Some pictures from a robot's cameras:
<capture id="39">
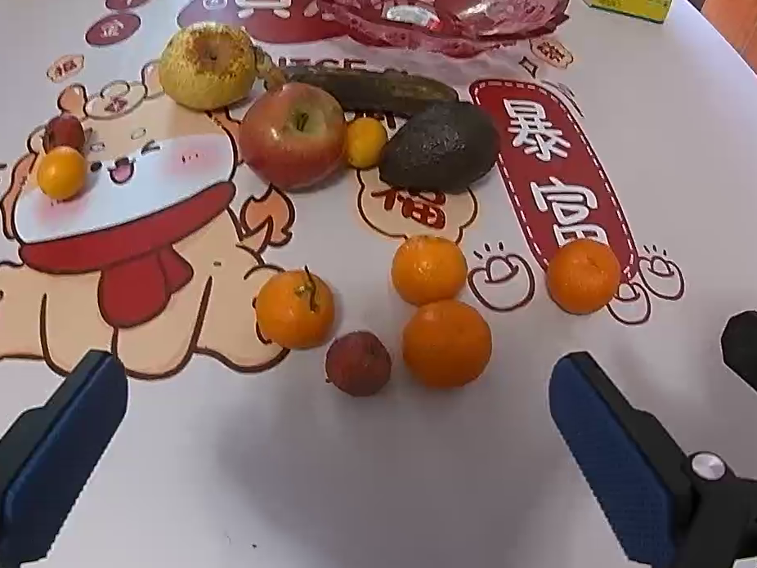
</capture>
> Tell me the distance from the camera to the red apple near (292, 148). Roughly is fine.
~11 in
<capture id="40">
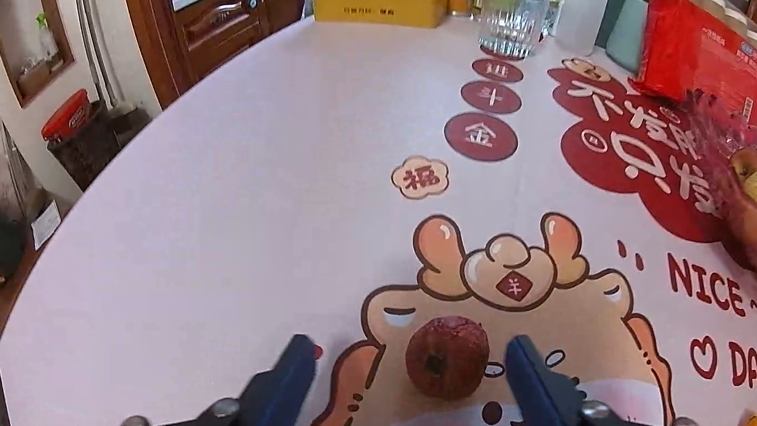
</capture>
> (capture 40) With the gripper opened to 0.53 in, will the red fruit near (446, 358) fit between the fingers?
no
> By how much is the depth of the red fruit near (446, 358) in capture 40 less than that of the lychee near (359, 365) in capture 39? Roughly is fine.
4 in
